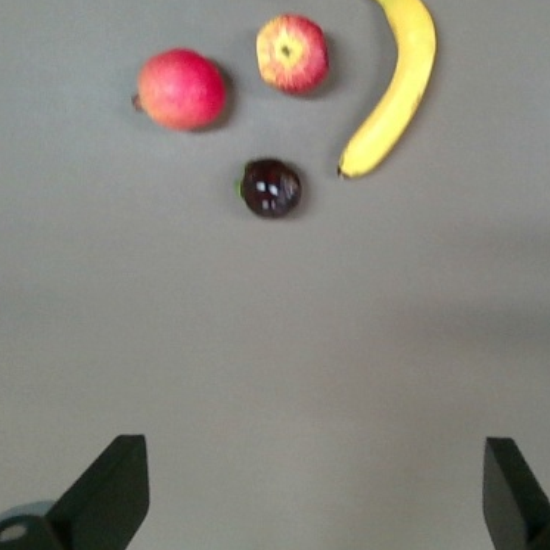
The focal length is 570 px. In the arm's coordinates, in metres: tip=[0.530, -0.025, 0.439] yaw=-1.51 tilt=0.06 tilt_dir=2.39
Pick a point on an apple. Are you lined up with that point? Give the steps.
Apple: pixel (289, 44)
Going straight down, the gripper lands at: (359, 256)
Offset right in the picture ≈ -0.056 m
Offset up in the picture ≈ 0.202 m
Picture right, in the arm's axes = (cos(yaw), sin(yaw)) = (cos(-1.51), sin(-1.51)) = (0.061, -0.998)
Picture up, in the arm's axes = (-sin(yaw), cos(yaw)) = (0.998, 0.061)
Move = offset right × picture right + offset up × picture up = -0.056 × (0.061, -0.998) + 0.202 × (0.998, 0.061) = (0.198, 0.068) m
New position = tip + move = (0.530, -0.025) + (0.198, 0.068) = (0.728, 0.043) m
Length of the move = √(0.198² + 0.068²) = 0.209 m
Lined up (within 0.02 m)? 0.209 ≥ 0.02, so no
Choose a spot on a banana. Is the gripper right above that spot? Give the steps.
Banana: pixel (381, 130)
Going straight down, the gripper lands at: (359, 256)
Offset right in the picture ≈ 0.025 m
Offset up in the picture ≈ 0.127 m
Picture right, in the arm's axes = (cos(yaw), sin(yaw)) = (cos(-1.51), sin(-1.51)) = (0.061, -0.998)
Picture up, in the arm's axes = (-sin(yaw), cos(yaw)) = (0.998, 0.061)
Move = offset right × picture right + offset up × picture up = 0.025 × (0.061, -0.998) + 0.127 × (0.998, 0.061) = (0.128, -0.017) m
New position = tip + move = (0.530, -0.025) + (0.128, -0.017) = (0.658, -0.042) m
Length of the move = √(0.128² + (-0.017)²) = 0.129 m
Lined up (within 0.02 m)? 0.129 ≥ 0.02, so no
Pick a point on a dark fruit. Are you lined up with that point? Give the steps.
Dark fruit: pixel (269, 186)
Going straight down, the gripper lands at: (359, 256)
Offset right in the picture ≈ -0.083 m
Offset up in the picture ≈ 0.076 m
Picture right, in the arm's axes = (cos(yaw), sin(yaw)) = (cos(-1.51), sin(-1.51)) = (0.061, -0.998)
Picture up, in the arm's axes = (-sin(yaw), cos(yaw)) = (0.998, 0.061)
Move = offset right × picture right + offset up × picture up = -0.083 × (0.061, -0.998) + 0.076 × (0.998, 0.061) = (0.071, 0.087) m
New position = tip + move = (0.530, -0.025) + (0.071, 0.087) = (0.601, 0.062) m
Length of the move = √(0.071² + 0.087²) = 0.112 m
Lined up (within 0.02 m)? 0.112 ≥ 0.02, so no
